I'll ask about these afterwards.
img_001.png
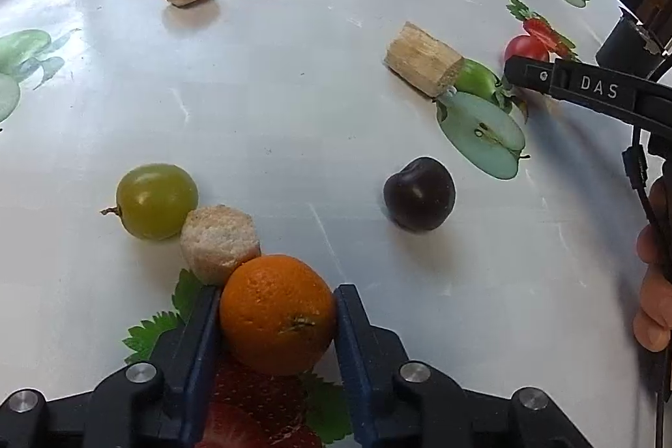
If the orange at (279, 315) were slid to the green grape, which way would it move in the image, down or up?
up
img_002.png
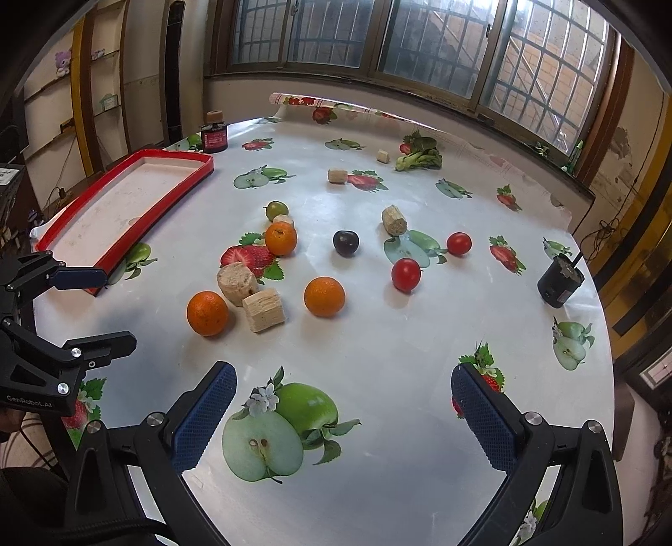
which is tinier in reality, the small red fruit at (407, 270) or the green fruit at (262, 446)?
the small red fruit
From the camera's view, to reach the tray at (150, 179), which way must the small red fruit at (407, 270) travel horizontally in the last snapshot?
left
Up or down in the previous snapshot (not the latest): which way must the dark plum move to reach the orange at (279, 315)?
down
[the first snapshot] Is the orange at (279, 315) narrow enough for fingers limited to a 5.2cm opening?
yes
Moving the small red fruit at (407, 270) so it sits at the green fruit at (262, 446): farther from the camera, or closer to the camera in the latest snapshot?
closer
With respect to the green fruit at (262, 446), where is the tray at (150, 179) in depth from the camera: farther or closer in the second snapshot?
farther
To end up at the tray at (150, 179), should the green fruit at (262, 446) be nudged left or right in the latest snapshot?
left
